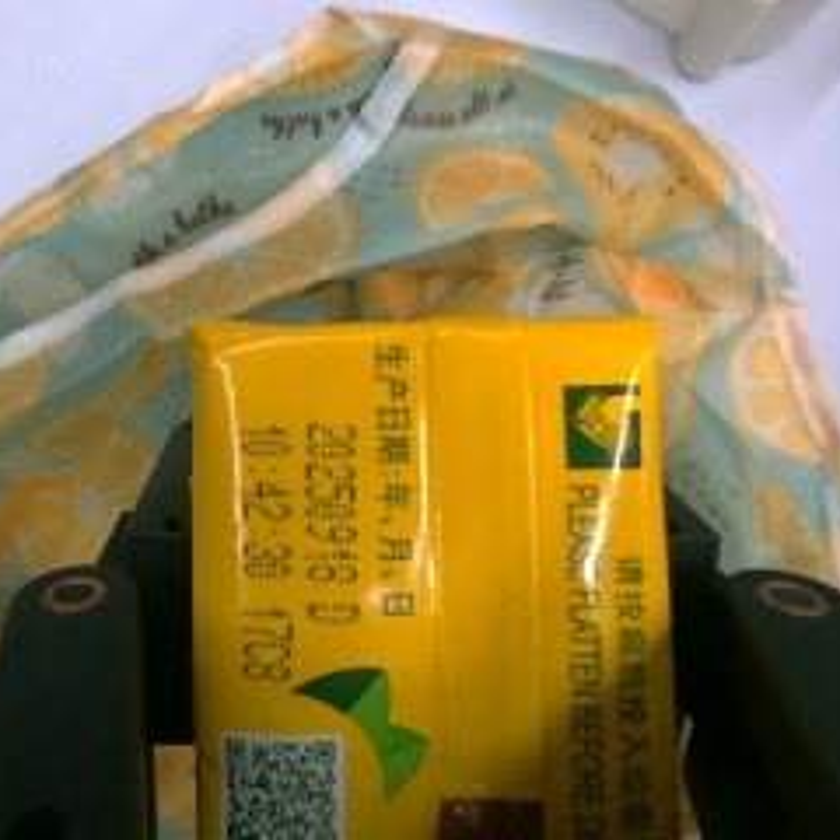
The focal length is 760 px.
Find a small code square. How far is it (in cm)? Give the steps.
Pixel: (278, 771)
Opposite edges: (225, 787), (341, 787)
Apparent size = 341 − 225 = 116 px
True size ≈ 1.1 cm
Distance from the camera = focal length × true size ÷ apparent size = 760 × 1.1 ÷ 116 = 7.2 cm
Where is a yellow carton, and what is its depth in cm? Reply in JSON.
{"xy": [435, 673], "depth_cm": 7.0}
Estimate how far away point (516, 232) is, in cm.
16.4
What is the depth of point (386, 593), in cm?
7.0
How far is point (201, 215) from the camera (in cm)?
16.5
